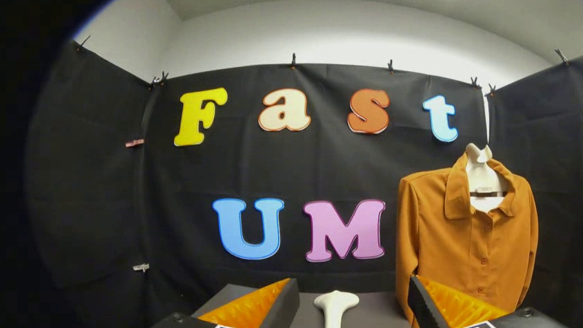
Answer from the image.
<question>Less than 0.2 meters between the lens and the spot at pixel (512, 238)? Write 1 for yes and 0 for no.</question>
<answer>0</answer>
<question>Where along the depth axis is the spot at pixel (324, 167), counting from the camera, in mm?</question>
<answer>961 millimeters</answer>
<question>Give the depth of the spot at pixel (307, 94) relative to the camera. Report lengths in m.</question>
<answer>1.009 meters</answer>
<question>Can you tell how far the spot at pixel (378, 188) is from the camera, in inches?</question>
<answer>36.4 inches</answer>
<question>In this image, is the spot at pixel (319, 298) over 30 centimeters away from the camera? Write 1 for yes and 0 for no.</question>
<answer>1</answer>
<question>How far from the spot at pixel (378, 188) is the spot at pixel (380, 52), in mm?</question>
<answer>852 millimeters</answer>
